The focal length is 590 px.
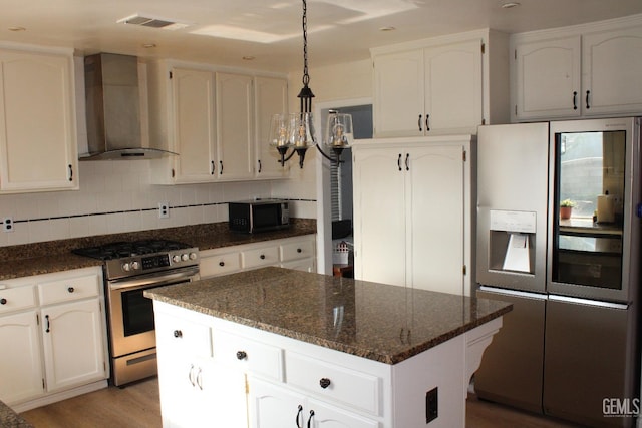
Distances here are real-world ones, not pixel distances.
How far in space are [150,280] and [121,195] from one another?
0.94 meters

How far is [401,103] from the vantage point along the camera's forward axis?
168 inches

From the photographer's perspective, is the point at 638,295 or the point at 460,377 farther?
the point at 638,295

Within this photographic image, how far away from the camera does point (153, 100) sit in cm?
474

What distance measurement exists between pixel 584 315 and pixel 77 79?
12.6ft

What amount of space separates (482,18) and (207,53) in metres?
2.05

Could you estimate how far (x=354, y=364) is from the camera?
6.85 feet

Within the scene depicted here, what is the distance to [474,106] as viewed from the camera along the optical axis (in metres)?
3.88

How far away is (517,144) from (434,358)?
69.3 inches

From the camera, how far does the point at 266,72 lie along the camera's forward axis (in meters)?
5.33

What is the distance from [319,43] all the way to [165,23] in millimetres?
1137

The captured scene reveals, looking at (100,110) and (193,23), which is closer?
(193,23)

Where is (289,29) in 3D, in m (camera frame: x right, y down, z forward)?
(-0.20, -1.16, 3.72)

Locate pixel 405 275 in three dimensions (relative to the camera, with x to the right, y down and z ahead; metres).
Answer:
(0.60, 0.43, 4.15)

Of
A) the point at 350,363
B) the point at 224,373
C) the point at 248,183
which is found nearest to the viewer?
the point at 350,363

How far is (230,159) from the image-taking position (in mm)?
5105

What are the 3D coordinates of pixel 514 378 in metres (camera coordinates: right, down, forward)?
(1.18, 1.00, 3.59)

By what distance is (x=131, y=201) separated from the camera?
482 centimetres

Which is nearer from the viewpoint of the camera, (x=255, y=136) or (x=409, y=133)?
(x=409, y=133)

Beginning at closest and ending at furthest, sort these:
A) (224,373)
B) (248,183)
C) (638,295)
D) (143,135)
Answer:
(224,373)
(638,295)
(143,135)
(248,183)

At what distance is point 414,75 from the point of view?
4.16 meters

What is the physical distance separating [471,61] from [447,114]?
0.38 metres

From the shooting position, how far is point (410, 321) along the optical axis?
7.63 feet
